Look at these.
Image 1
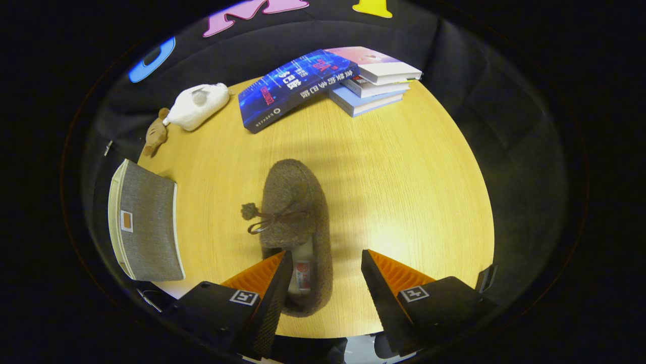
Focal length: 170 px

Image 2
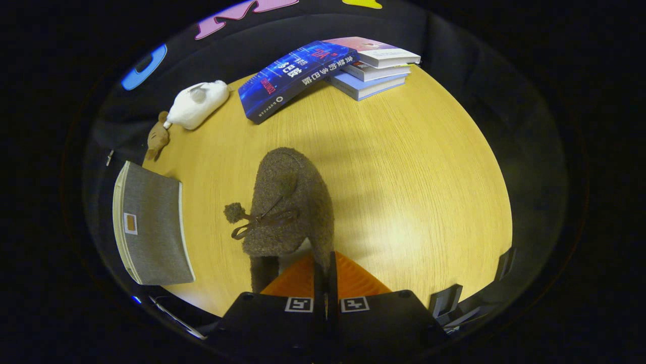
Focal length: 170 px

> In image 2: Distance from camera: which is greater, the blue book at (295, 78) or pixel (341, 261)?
The blue book at (295, 78).
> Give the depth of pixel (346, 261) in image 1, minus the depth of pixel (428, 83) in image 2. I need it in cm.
-5.4 centimetres.
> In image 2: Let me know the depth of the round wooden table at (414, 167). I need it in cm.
22.1 centimetres.
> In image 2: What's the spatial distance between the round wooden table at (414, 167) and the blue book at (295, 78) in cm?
27.2 centimetres.
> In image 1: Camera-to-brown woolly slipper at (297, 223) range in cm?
16.5 centimetres.
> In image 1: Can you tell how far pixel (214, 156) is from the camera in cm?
30.4 centimetres.
